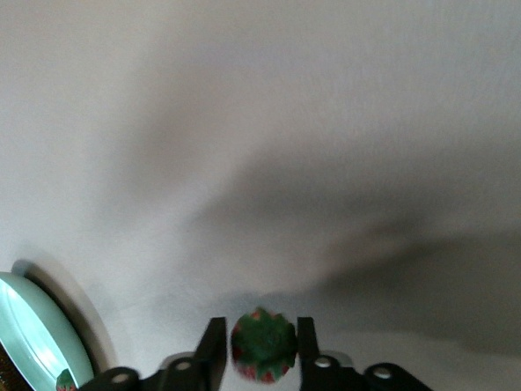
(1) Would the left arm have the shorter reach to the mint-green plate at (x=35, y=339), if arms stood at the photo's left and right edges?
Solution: yes
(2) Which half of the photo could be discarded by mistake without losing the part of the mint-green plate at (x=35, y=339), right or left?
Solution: right
